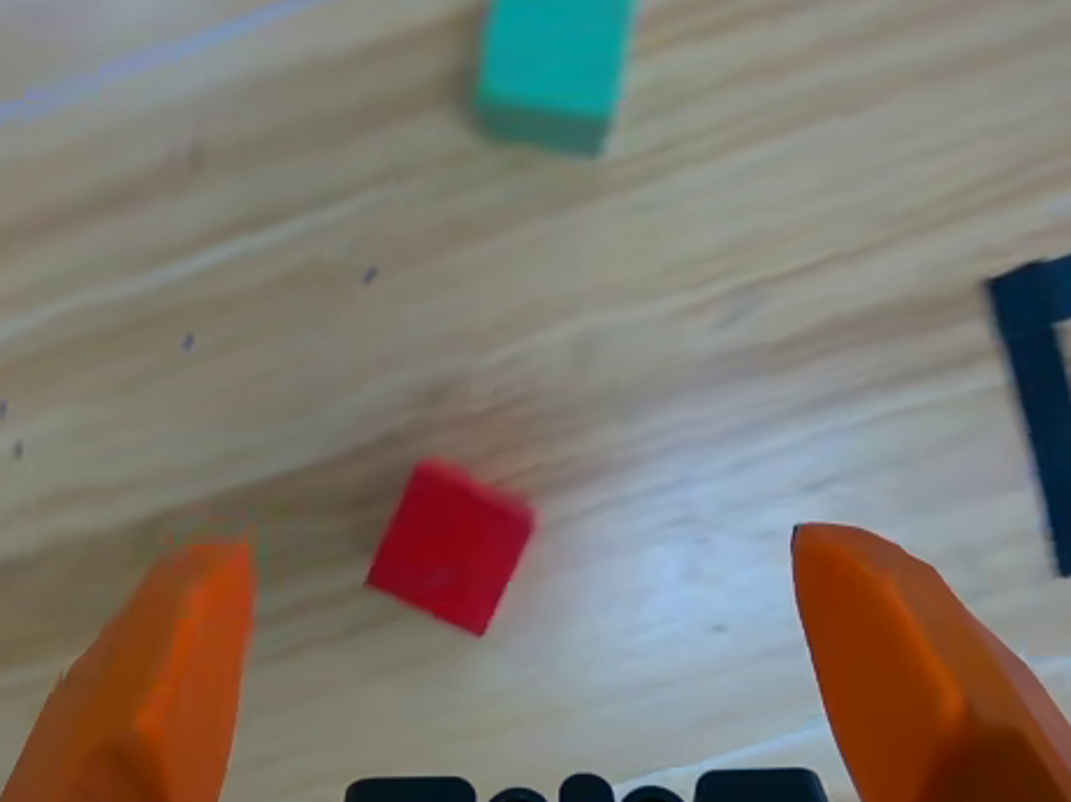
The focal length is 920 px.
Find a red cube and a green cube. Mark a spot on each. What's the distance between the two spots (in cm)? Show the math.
Red cube: pixel (450, 545), depth ~ 27.1 cm
Green cube: pixel (552, 49), depth ~ 25.2 cm
Difference across the image ~ 14.2 cm
Depth difference = 27.1 - 25.2 = 1.9 cm
Total distance = sqrt(difference across the image**2 + depth difference**2) = sqrt(14.2**2 + 1.9**2) = 14.3 cm
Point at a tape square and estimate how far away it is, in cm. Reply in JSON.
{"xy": [1048, 429], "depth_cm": 29.8}
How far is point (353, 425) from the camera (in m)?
0.310
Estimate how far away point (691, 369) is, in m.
0.302
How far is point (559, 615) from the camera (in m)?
0.314
